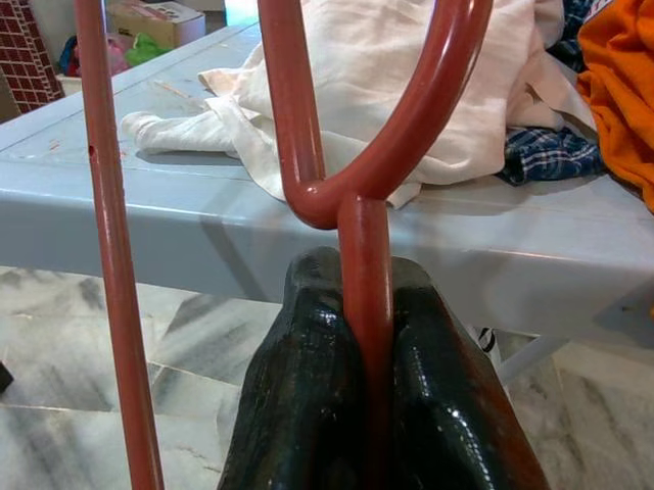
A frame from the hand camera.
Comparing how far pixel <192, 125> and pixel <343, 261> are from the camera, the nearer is pixel <343, 261>.
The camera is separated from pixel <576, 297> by 0.167 meters.
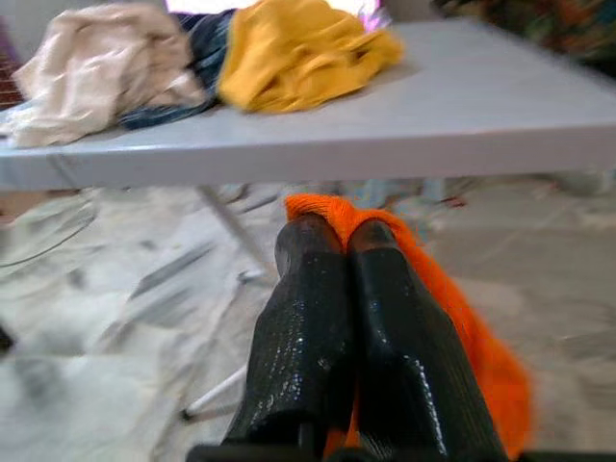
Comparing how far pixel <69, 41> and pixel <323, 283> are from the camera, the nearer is pixel <323, 283>.
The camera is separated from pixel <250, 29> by 0.449 meters.
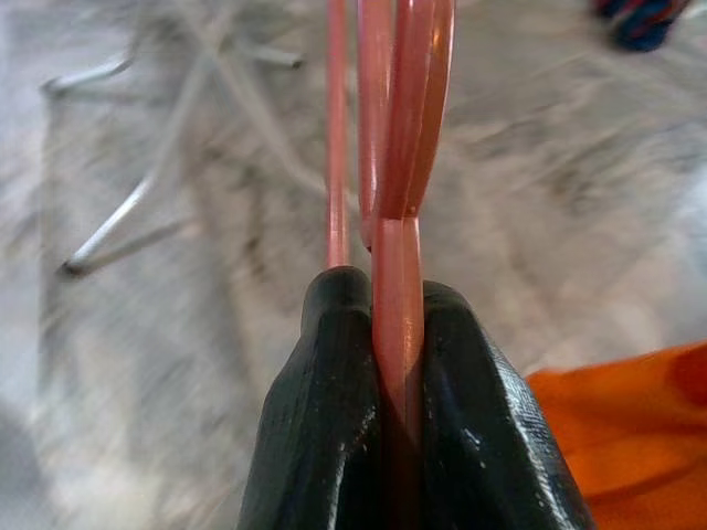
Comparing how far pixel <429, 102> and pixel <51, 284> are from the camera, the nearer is pixel <429, 102>.
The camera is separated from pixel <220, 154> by 0.967 meters.
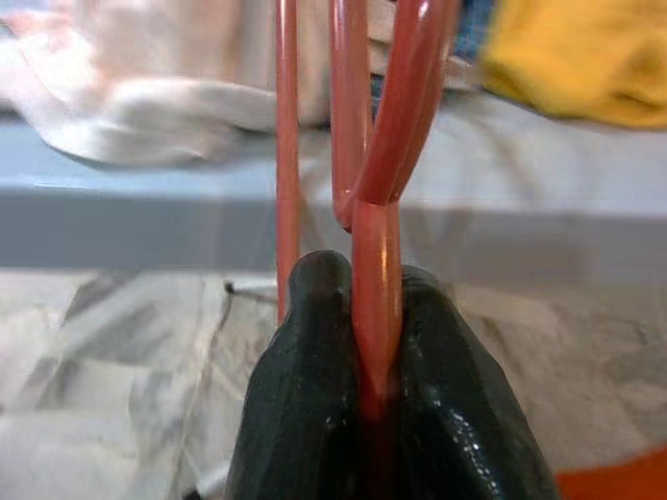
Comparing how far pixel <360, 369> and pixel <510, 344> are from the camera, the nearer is pixel <360, 369>.
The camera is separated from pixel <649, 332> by 1.090 meters.
